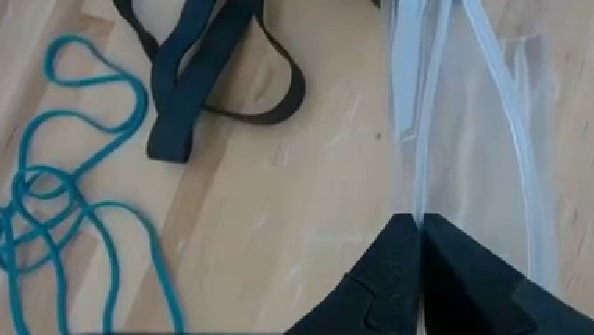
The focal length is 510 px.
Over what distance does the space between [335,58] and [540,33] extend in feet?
0.285

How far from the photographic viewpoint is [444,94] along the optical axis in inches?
7.73

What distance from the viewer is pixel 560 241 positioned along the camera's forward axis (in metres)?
0.179

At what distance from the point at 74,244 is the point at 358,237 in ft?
0.452

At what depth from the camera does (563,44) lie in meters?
0.191

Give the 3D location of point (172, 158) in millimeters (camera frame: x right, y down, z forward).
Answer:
(-53, -4, 227)

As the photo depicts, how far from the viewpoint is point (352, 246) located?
20.6cm

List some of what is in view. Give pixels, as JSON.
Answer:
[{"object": "clear zip bag", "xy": [468, 69]}]

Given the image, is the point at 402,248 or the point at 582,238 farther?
the point at 582,238

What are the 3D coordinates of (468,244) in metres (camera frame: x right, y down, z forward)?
(0.030, 0.014, 0.086)

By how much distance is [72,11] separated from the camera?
0.282 meters

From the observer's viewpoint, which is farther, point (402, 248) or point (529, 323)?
point (402, 248)

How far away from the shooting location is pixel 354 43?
0.730ft

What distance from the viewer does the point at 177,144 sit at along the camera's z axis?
0.738 feet

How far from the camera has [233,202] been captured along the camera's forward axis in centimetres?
22.8

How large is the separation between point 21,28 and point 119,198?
121 millimetres

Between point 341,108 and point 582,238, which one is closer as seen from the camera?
point 582,238

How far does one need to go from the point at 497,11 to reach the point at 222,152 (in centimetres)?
13.5
